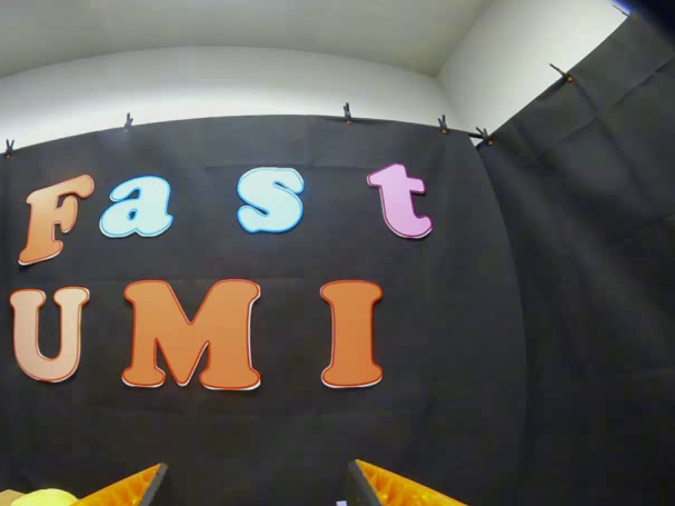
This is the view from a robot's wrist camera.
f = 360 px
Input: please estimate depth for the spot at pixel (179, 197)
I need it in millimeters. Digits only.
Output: 985
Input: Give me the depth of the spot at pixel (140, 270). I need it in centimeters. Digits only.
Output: 86.0
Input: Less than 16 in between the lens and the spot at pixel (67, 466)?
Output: nope
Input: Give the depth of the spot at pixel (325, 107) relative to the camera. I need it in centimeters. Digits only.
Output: 168.4
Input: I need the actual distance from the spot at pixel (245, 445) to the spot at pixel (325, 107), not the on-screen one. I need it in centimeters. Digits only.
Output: 166.4
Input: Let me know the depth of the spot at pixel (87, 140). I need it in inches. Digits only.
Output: 41.7
